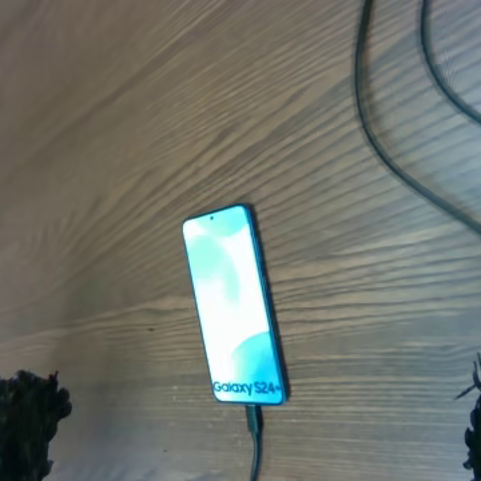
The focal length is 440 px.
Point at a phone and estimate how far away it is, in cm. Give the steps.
Pixel: (222, 241)
Endpoints: (215, 209), (252, 403)
Size in the image = sqrt((252 - 215)**2 + (403 - 209)**2) = 197 px
Actual size ~ 15.9 cm
Depth = focal length * actual size / size in the image = 440 * 15.9 / 197 = 35.5 cm
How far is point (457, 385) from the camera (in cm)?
26.6
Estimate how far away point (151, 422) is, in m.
0.436
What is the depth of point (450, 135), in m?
0.258
